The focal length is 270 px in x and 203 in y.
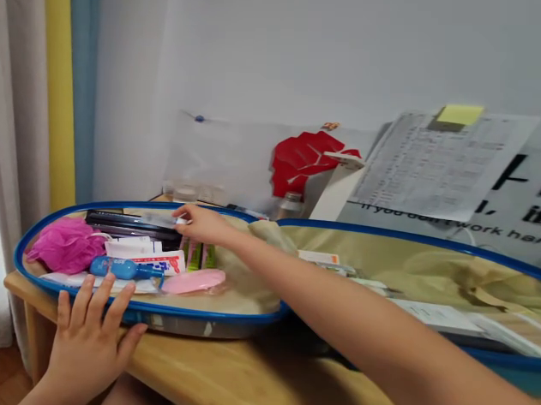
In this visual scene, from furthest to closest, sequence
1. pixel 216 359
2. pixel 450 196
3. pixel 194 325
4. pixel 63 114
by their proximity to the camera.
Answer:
pixel 450 196 > pixel 63 114 > pixel 216 359 > pixel 194 325

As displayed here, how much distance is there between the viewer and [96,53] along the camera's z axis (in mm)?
548

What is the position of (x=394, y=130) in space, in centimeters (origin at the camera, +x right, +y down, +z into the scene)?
(25.9, -22.6, 77.8)

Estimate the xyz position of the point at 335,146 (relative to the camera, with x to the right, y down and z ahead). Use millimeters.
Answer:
(150, -191, 804)

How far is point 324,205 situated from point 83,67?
780 mm

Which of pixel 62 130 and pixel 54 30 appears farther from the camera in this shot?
pixel 62 130

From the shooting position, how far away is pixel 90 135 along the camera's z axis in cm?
63.8

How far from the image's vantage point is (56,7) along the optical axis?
1.218 ft

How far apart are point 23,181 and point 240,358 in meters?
0.63

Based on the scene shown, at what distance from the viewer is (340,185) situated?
806 millimetres

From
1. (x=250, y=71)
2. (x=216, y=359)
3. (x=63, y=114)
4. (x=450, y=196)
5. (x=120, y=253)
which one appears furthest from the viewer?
(x=250, y=71)

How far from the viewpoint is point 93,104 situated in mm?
617

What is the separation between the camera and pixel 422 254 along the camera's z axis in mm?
750

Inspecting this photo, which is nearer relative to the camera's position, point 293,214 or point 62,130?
point 62,130

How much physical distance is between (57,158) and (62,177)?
0.08 meters

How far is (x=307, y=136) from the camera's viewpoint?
803mm

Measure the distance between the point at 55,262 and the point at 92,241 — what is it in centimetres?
6.8

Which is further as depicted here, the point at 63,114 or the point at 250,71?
the point at 250,71

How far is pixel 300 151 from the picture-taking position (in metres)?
0.82

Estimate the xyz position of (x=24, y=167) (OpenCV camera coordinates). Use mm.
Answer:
(-560, -99, 480)

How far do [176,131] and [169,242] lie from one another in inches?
20.29

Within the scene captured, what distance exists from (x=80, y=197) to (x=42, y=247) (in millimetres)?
452

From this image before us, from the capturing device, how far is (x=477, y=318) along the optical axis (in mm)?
597
